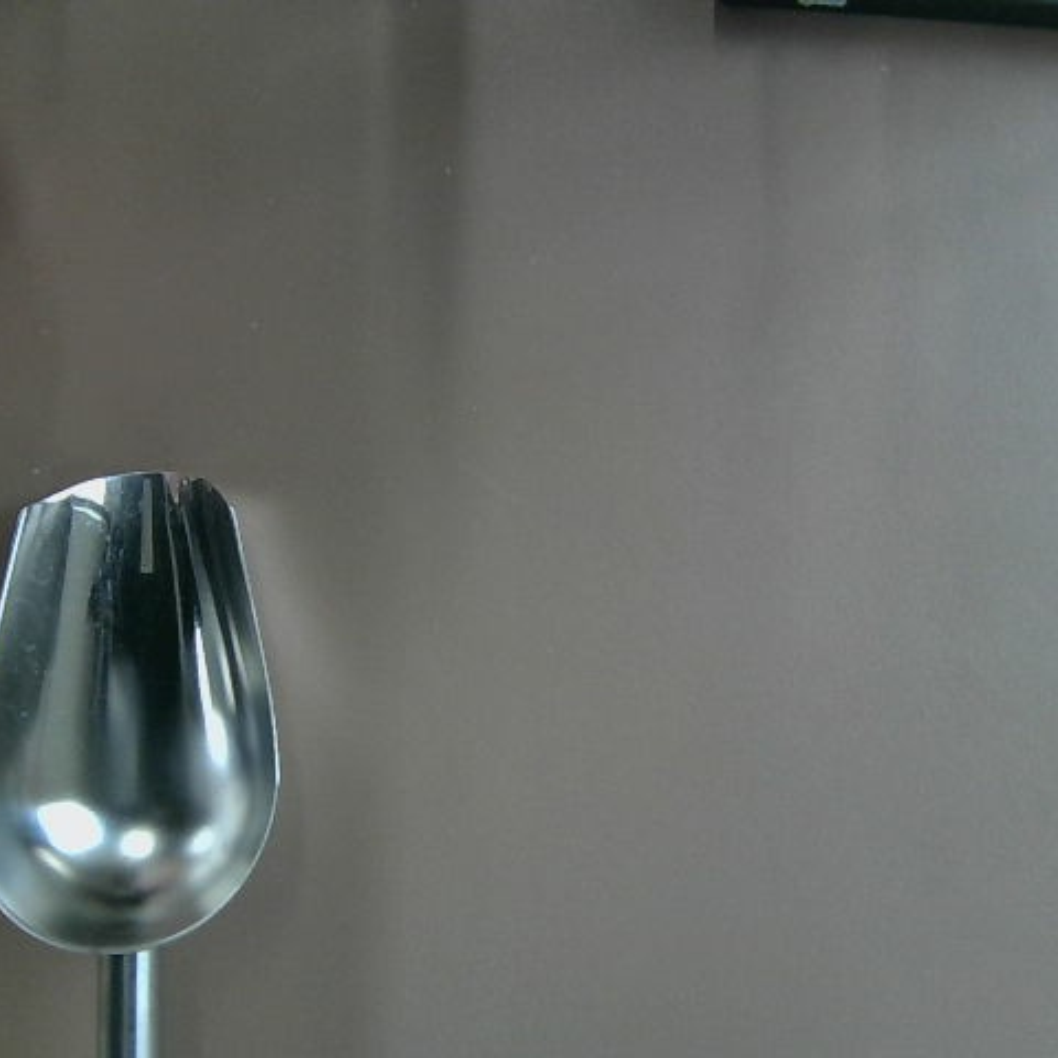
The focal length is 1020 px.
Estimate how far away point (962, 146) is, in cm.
34.2
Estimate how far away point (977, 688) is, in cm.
34.8
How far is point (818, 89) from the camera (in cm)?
34.1
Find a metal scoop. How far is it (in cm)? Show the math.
Pixel: (122, 772)
Edges: (90, 951), (176, 476)
Size in the image = sqrt((176 - 90)**2 + (951 - 476)**2) = 483 px
True size ~ 14.9 cm
Depth = focal length * true size / size in the image = 1020 * 14.9 / 483 = 31.5 cm
